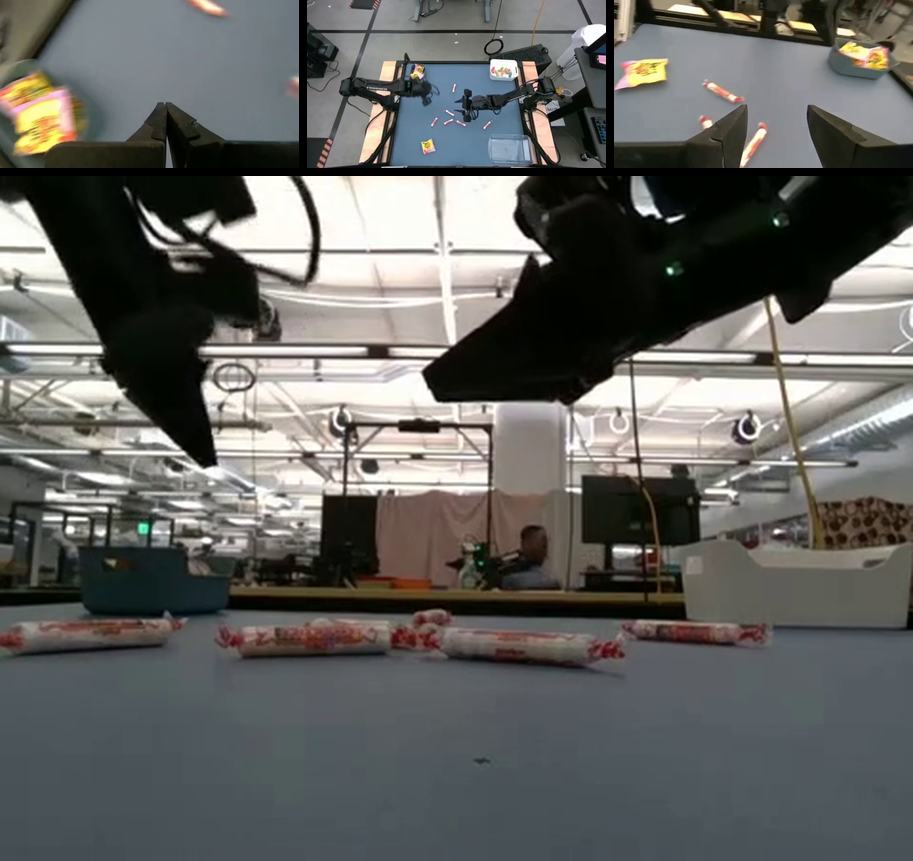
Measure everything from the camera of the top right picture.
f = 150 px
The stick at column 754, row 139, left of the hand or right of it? left
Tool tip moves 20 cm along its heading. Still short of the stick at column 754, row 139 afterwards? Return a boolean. false
